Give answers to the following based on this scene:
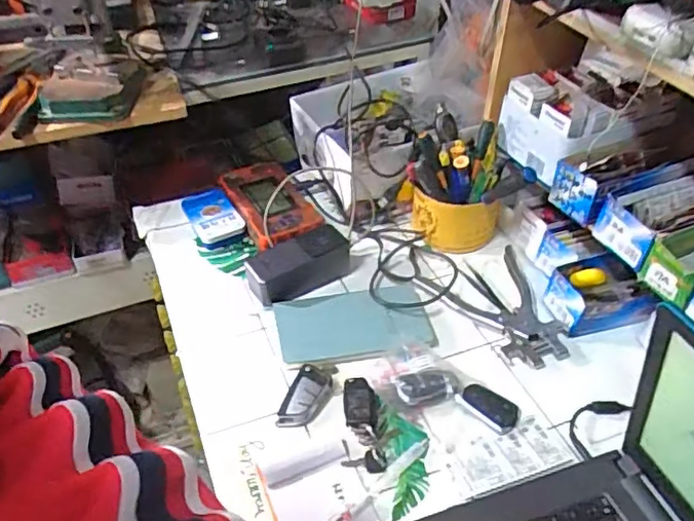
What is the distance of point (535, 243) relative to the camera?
0.807 metres

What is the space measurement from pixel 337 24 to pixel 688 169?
60.2 cm

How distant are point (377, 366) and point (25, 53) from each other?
697 millimetres

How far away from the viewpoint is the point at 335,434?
0.605 metres

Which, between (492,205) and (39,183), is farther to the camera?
(39,183)

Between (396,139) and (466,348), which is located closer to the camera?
(466,348)

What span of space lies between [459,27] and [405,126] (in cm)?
17.5

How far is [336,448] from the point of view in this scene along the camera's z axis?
1.953 ft

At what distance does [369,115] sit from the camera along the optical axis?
87.0 centimetres

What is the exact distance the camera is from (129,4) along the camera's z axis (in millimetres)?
999

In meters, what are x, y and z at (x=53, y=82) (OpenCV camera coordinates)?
(-0.385, -0.233, 0.770)

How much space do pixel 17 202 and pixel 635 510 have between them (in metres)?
0.971

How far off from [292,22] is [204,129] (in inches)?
15.85

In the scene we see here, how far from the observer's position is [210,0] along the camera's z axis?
106.5cm

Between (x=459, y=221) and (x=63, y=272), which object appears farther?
(x=63, y=272)

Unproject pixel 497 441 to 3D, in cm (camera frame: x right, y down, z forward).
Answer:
(14.6, 17.7, 60.2)

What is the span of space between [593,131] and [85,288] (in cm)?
79.8

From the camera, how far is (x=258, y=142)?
1.241 metres

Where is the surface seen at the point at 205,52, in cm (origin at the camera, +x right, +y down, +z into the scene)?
(-21.9, -32.1, 92.3)

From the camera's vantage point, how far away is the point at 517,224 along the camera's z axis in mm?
813

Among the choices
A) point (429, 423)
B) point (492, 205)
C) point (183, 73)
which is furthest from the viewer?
point (183, 73)

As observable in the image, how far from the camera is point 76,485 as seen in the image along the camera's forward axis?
20.6cm

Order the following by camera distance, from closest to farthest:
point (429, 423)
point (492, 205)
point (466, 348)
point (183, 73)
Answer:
point (429, 423) < point (466, 348) < point (492, 205) < point (183, 73)
